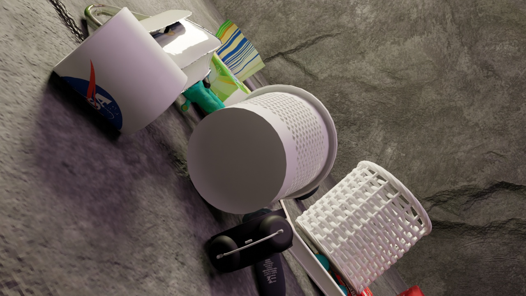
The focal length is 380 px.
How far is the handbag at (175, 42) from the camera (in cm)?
50.3
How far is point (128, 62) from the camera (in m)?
0.349
